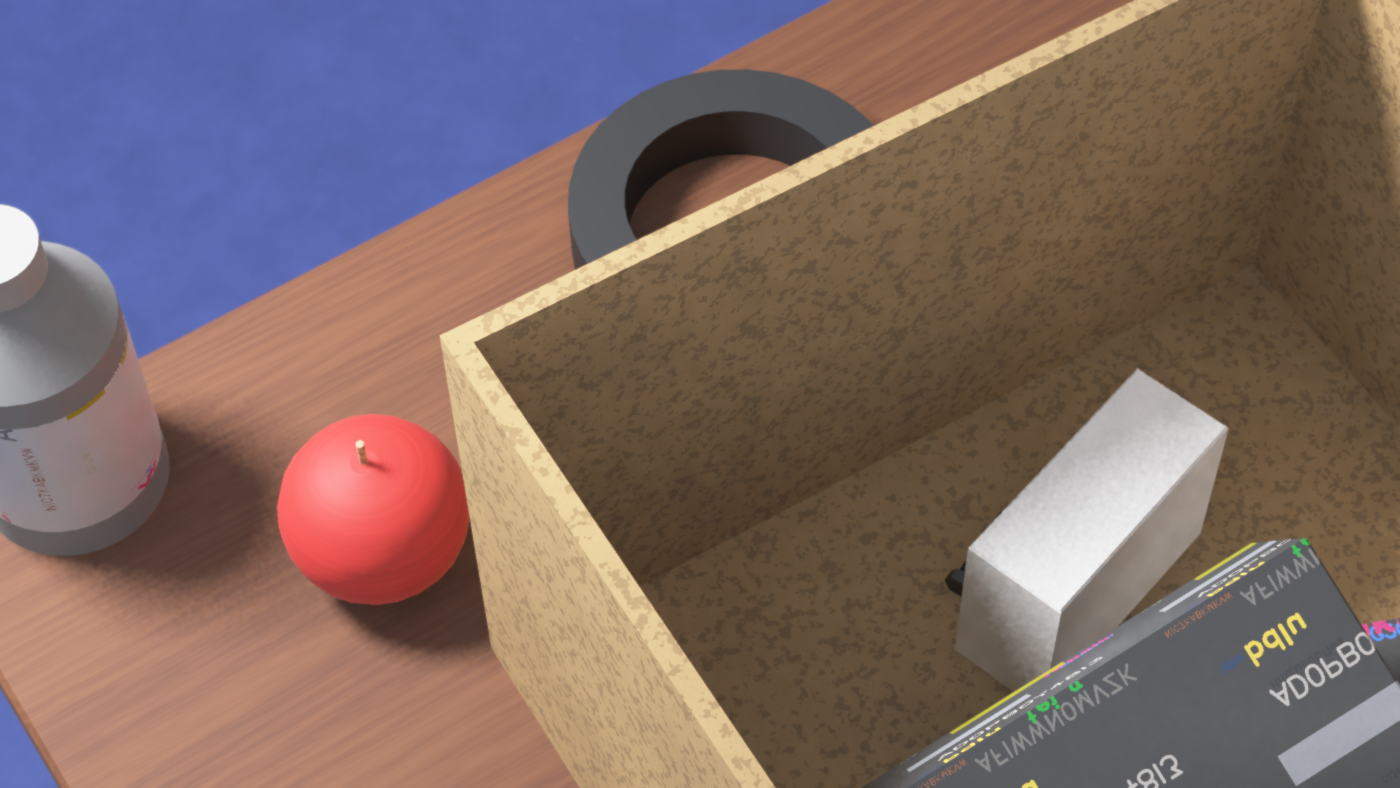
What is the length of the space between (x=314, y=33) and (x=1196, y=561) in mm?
1465

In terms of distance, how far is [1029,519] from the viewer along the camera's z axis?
0.790 m

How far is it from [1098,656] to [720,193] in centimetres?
28.0

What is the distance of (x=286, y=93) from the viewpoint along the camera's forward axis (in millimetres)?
2160

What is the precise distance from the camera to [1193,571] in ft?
2.793

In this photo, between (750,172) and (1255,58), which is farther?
(750,172)

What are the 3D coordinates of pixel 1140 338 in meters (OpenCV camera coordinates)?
(0.148, -0.019, 0.902)

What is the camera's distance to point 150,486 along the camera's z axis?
2.837 feet

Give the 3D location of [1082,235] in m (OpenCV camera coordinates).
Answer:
(0.119, -0.049, 0.837)

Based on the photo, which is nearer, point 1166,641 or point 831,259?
point 1166,641

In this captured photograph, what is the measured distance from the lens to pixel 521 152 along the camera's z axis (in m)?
2.122

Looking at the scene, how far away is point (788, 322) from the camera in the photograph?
2.559 ft

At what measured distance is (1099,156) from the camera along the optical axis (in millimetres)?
806

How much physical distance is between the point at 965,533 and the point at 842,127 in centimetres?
15.7

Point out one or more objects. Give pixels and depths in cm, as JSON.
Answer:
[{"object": "box", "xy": [1089, 533], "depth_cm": 78.7}]

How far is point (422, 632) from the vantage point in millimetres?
847

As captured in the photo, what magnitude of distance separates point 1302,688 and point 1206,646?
2.7 cm
